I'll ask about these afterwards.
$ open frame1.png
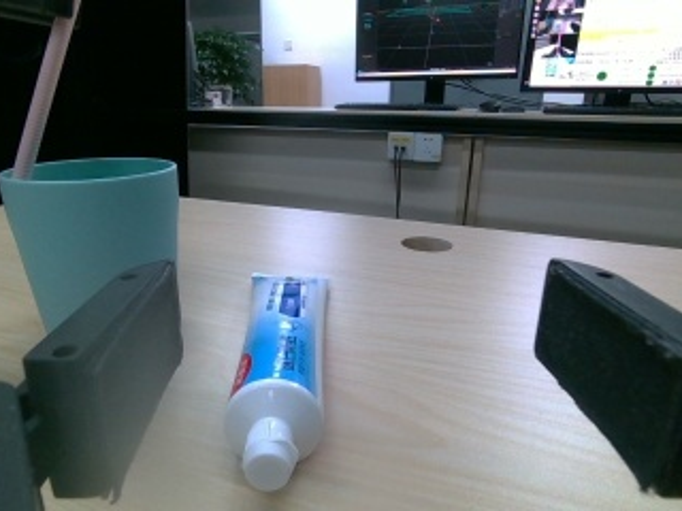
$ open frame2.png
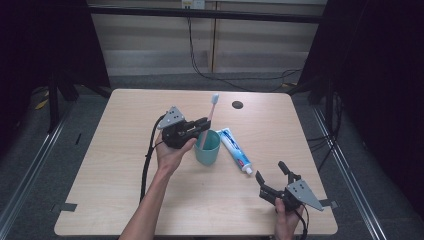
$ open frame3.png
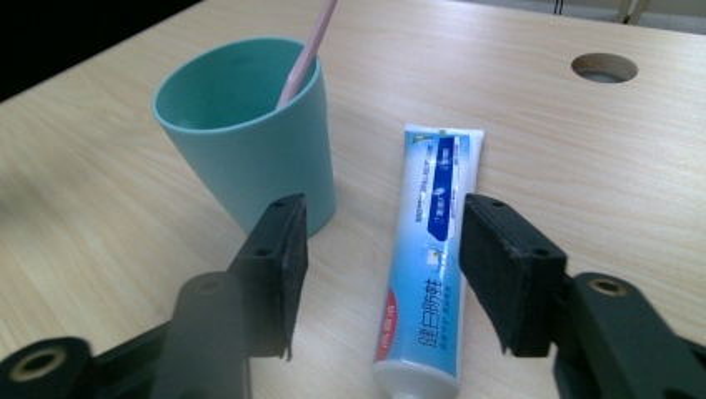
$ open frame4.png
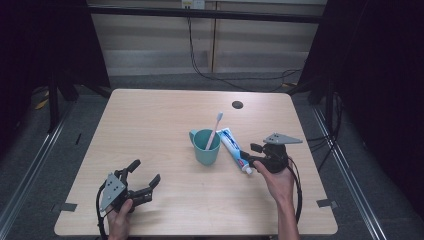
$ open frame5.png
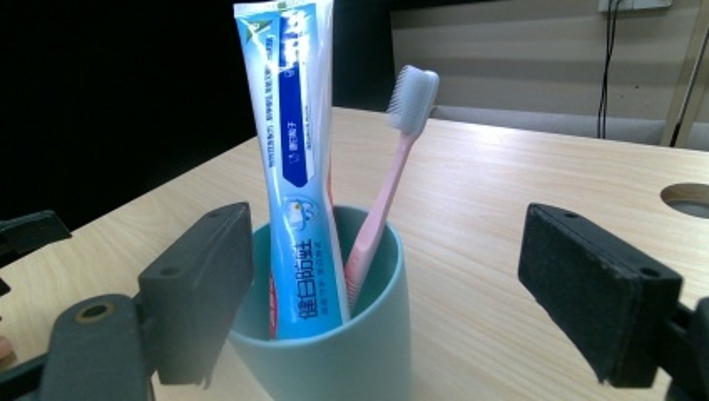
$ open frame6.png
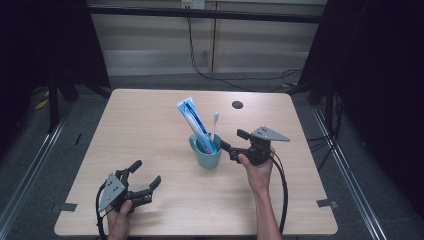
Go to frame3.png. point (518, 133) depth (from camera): 10.7in.
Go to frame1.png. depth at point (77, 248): 8.2in.
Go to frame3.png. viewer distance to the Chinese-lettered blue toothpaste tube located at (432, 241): 7.2in.
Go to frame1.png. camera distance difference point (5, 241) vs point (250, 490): 10.8in.
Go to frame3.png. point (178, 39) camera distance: 18.6in.
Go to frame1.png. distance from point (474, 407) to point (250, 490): 4.3in.
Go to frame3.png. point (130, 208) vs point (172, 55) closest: Point (130, 208).
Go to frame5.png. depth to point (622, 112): 46.5in.
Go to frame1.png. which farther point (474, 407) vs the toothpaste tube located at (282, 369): Point (474, 407).
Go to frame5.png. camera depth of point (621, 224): 10.9in.
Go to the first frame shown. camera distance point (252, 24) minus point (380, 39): 84.9in.
